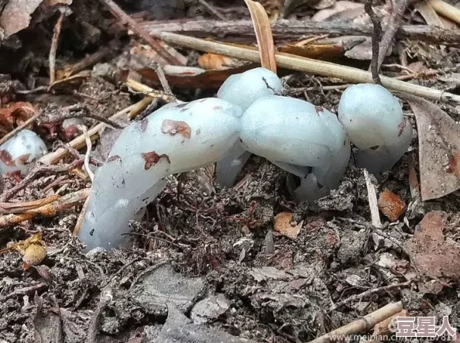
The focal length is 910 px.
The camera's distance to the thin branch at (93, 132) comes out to 0.204m.
